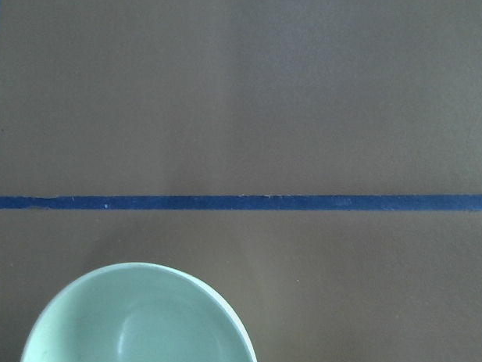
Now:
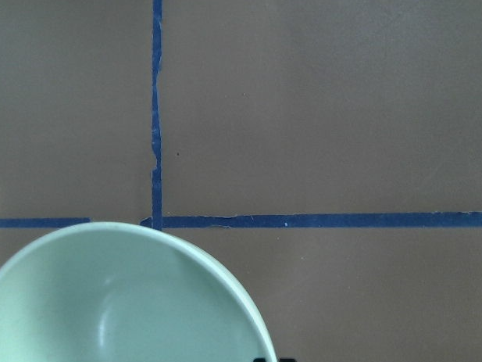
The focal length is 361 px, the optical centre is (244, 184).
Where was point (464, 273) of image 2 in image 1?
[263, 253]
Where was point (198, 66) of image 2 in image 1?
[32, 41]
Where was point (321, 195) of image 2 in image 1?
[142, 176]
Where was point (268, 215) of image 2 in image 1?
[89, 196]
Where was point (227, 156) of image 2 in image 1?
[53, 134]
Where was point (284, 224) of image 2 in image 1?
[104, 206]
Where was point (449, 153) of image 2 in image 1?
[257, 140]
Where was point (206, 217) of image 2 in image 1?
[26, 198]
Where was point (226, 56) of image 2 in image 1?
[61, 33]
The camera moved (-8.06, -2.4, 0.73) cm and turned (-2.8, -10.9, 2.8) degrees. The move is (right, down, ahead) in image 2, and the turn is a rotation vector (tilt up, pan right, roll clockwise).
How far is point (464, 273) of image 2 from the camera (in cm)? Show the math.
In image 1: (263, 253)
Lens distortion: small
Corrected for the turn = (263, 253) rotated by (2.8, 10.9, -2.8) degrees = (336, 234)
Parallax in x = 336 − 464 = -128 px
Pixels from centre = 336 − 244 = 92 px
Depth = (focal length × move right − pixels from centre × move ahead) ÷ parallax = (361 × (-8.06) − 92 × 0.73) ÷ (-128) = (-2909.66 − 67.16) ÷ (-128) = -2976.82 ÷ (-128) = 23.3 cm
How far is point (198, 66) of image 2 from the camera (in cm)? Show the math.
In image 1: (32, 41)
Lens distortion: small
Corrected for the turn = (32, 41) rotated by (2.8, 10.9, -2.8) degrees = (107, 42)
Parallax in x = 107 − 198 = -91 px
Pixels from centre = 107 − 244 = -137 px
Depth = (focal length × move right − pixels from centre × move ahead) ÷ parallax = (361 × (-8.06) − (-137) × 0.73) ÷ (-91) = (-2909.66 − (-100.01)) ÷ (-91) = -2809.65 ÷ (-91) = 30.9 cm
